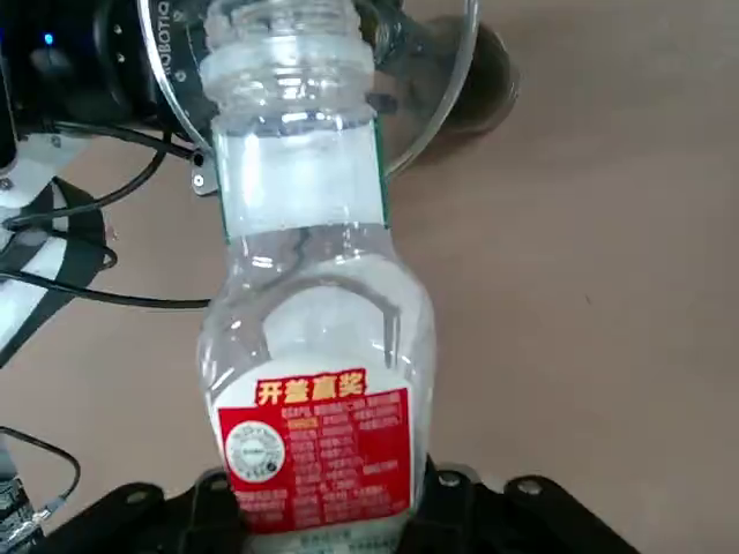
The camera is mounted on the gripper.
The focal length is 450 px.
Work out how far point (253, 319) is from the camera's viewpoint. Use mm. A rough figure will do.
95 millimetres or so.
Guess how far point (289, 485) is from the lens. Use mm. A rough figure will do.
Its depth is about 92 millimetres.
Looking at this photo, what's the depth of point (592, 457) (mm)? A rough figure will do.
Roughly 519 millimetres from the viewpoint.
